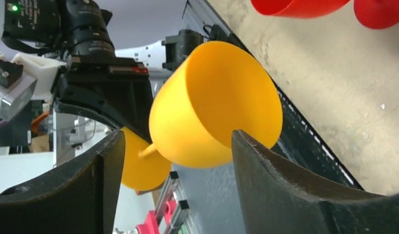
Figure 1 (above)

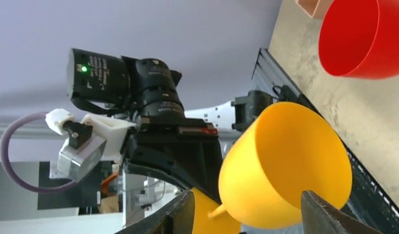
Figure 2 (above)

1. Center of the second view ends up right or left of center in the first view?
Left.
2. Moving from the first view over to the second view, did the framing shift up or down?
Up.
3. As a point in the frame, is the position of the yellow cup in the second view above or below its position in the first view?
Below.
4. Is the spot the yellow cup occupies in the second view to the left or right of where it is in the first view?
Right.
